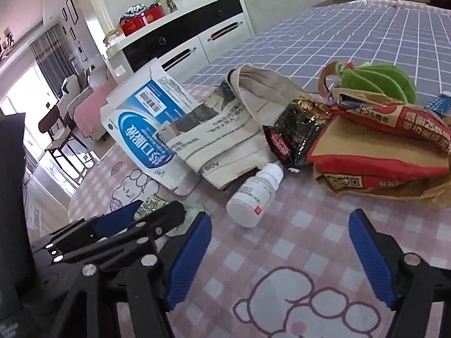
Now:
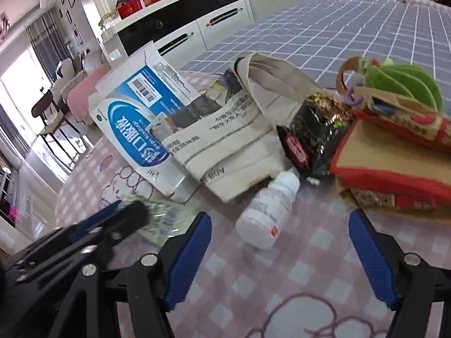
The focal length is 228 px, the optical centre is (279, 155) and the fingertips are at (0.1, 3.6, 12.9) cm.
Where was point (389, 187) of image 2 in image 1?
[355, 169]
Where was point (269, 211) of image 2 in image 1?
[253, 193]
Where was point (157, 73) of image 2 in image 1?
[161, 86]
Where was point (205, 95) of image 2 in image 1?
[204, 104]
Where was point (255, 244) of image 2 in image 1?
[243, 223]
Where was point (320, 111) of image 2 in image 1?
[302, 112]
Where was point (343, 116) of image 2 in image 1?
[323, 115]
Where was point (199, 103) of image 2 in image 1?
[199, 110]
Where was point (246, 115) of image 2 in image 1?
[239, 119]
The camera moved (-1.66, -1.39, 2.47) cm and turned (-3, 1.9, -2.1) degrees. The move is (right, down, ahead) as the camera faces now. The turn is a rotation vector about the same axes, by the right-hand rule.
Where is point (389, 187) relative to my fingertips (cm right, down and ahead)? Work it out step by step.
Same point in image 1: (355, 169)
Lens distortion: too large to triangulate
Depth by eye ~ 11.0 cm
Right of the camera ~ 5.8 cm
Down from the camera ~ 1.7 cm
From the fingertips = (right, down, depth) - fingertips = (5.8, 1.7, 11.0) - (0.1, 3.6, 12.9) = (5.7, -1.9, -1.9) cm
If I closed now, would that point be between the fingertips? no
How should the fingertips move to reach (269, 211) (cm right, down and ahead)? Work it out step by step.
Same point in image 1: (253, 193)
Lens distortion: small
Corrected for the turn = (253, 193) rotated by (3, -1.9, 2.1) degrees = (244, 180)
Shift in y = 180 - 211 = -31 px
Pixels from centre = 180 - 155 = 25 px
Depth = (focal length * move down - pixels from centre * move ahead) / shift = (228 * (-1.39) - 25 * 2.47) / (-31) = (-316.92 - 61.75) / (-31) = -378.67 / (-31) = 12.2 cm
Right of the camera = (x - centre x) * depth / focal length = (269 - 279) * 12.2 / 228 = -0.5 cm
Down from the camera = (y - centre y) * depth / focal length = (211 - 155) * 12.2 / 228 = 3.0 cm
From the fingertips = (right, down, depth) - fingertips = (-0.5, 3.0, 12.2) - (0.1, 3.6, 12.9) = (-0.6, -0.6, -0.7) cm
If I closed now, would that point be between the fingertips? yes
